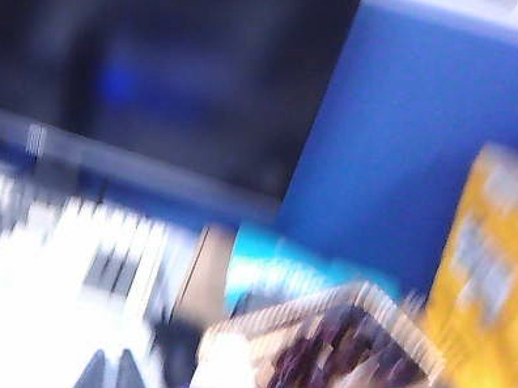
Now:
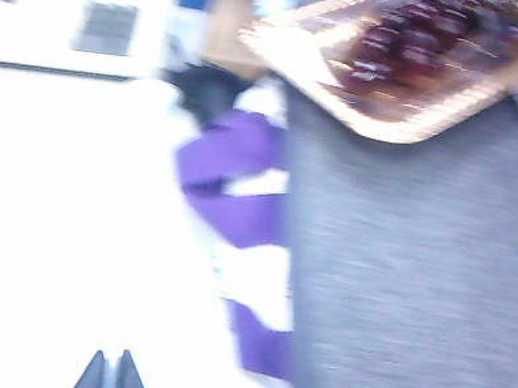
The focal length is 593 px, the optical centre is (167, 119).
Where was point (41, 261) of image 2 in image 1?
out of view
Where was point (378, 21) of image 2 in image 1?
[297, 344]
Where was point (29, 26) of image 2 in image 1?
[55, 259]
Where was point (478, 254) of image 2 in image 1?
out of view
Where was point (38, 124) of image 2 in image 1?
[47, 354]
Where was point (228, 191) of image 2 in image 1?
out of view
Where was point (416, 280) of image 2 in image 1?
out of view
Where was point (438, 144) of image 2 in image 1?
out of view
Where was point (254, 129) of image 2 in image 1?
out of view
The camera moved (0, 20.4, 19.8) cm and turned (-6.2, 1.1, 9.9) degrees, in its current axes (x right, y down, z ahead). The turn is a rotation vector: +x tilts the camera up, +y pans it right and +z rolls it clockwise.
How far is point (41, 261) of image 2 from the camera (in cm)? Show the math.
In image 1: out of view, so can't triangulate
Depth ≈ 36.5 cm
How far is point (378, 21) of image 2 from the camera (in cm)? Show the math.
In image 1: (297, 344)
Lens distortion: small
Without the rotation = (297, 344) rotated by (6.2, -1.1, -9.9) degrees = (311, 249)
Parallax in y = 249 - 21 = 228 px
Pixels from centre = 249 - 119 = 130 px
Depth = (focal length · move down - pixels from centre · move ahead) / parallax = (593 · 20.4 - 130 · 19.8) / 228 = (12097.2 - 2574) / 228 = 9523.2 / 228 = 41.8 cm
